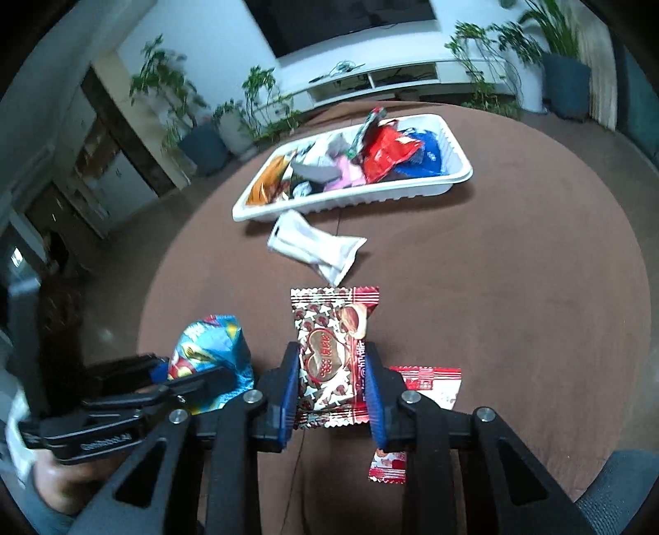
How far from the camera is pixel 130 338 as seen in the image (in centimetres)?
130.7

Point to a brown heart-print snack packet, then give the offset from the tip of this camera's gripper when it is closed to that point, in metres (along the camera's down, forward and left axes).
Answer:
(330,350), offset (-0.007, -0.019, 0.001)

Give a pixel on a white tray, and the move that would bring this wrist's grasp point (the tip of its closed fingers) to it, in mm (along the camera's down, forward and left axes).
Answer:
(412, 189), offset (-130, 97, -80)

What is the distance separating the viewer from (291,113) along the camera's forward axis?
173.4 cm

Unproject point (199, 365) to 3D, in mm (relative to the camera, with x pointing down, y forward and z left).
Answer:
(48, 130, 77)

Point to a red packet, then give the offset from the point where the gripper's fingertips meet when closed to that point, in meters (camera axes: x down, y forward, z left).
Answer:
(424, 383), offset (0.016, -0.009, -0.049)

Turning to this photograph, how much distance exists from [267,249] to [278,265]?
3.4cm

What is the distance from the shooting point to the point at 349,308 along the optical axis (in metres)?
0.117

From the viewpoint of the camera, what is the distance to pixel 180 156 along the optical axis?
7.532 ft

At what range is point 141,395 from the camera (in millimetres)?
94

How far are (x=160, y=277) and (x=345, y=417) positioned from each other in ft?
1.214

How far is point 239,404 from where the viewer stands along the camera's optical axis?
0.231 ft

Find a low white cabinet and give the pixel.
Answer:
(391, 78)

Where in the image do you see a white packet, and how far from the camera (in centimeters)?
(317, 243), 22.6 centimeters

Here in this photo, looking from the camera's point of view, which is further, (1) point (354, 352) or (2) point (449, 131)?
(2) point (449, 131)

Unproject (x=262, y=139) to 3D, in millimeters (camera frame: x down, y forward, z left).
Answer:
(-1375, 2039, 639)

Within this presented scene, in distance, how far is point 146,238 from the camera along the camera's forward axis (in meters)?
2.210

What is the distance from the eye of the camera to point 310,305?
0.384 feet

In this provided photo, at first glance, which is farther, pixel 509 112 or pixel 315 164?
pixel 509 112

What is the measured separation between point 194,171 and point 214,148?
0.675 metres

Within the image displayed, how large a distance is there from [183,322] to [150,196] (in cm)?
366.4

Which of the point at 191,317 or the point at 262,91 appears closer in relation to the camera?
the point at 191,317
